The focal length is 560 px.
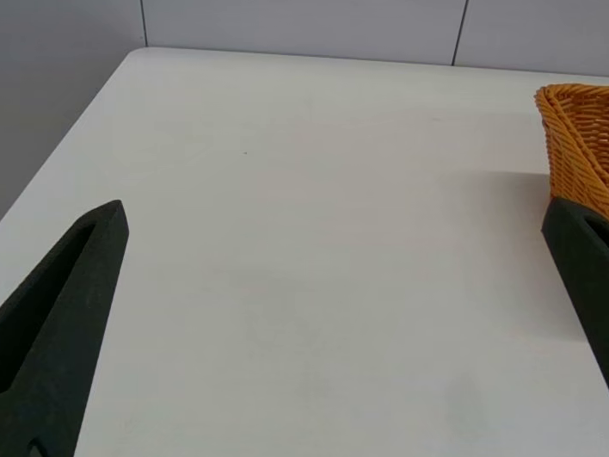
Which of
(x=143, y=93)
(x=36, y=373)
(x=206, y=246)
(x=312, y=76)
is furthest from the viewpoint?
(x=312, y=76)

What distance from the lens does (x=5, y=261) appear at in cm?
39.0

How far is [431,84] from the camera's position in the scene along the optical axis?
692mm

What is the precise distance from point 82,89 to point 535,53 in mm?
614

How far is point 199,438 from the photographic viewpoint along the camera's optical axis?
296 millimetres

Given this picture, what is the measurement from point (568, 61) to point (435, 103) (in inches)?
9.40

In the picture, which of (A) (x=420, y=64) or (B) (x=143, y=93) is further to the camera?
(A) (x=420, y=64)

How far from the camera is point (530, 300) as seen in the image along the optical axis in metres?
0.401

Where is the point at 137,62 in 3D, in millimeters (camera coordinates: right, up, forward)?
(-203, 201, 675)

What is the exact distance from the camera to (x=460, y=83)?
0.704 meters

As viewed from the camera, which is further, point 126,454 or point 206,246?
point 206,246

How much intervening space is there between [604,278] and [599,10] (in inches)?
29.04

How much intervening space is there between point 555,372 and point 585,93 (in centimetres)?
26.5

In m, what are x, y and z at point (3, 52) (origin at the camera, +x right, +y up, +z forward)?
(-0.396, 0.231, 0.729)

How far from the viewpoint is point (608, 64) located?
0.751 meters

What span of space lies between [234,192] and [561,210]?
38.0 cm

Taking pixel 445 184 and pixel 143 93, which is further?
pixel 143 93

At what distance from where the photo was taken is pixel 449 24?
712 millimetres

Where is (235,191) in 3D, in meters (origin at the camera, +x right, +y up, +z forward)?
(-0.060, 0.032, 0.481)

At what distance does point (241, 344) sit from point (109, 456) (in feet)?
0.327

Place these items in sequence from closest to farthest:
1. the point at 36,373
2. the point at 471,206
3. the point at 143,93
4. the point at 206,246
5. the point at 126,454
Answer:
1. the point at 36,373
2. the point at 126,454
3. the point at 206,246
4. the point at 471,206
5. the point at 143,93

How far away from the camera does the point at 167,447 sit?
29.1 centimetres

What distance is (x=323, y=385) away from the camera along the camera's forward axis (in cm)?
32.9
